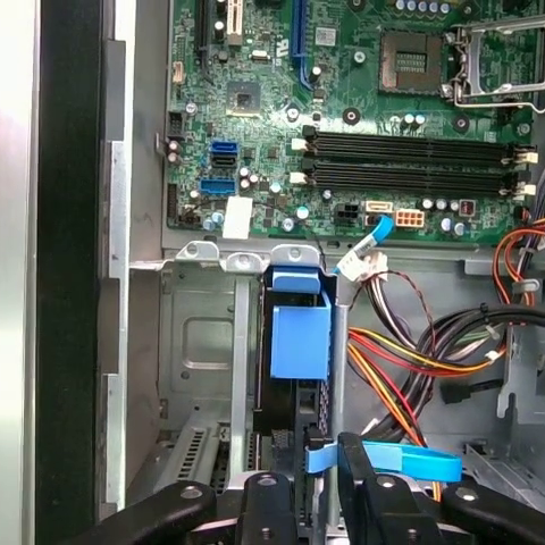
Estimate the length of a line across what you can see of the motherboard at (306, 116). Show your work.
Physical size ≈ 24.4 cm
Opposite edges: (167, 113), (531, 122)
Size in the image = sqrt((531 - 167)^2 + (122 - 113)^2) = 364 px
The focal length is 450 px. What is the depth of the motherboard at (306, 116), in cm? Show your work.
Depth = focal length * physical size / size in the image = 450 * 24.4 / 364 = 30.2 cm
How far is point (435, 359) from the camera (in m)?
0.246
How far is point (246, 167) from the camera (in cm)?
29.1
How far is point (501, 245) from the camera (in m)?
0.291
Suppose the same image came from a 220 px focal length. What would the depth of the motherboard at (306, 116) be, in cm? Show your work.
Depth = focal length * physical size / size in the image = 220 * 24.4 / 364 = 14.7 cm
